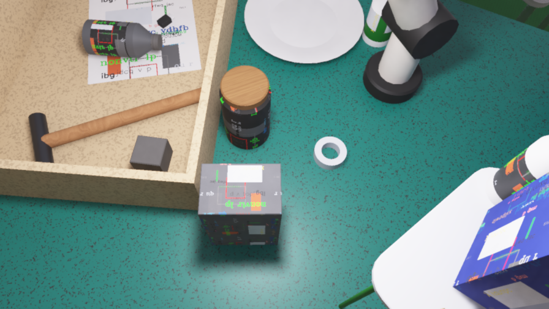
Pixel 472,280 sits 32.3 centimetres from the camera.
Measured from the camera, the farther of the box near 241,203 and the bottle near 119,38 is the bottle.
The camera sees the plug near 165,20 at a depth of 80.3 centimetres.
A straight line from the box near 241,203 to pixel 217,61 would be 27.1 centimetres long.
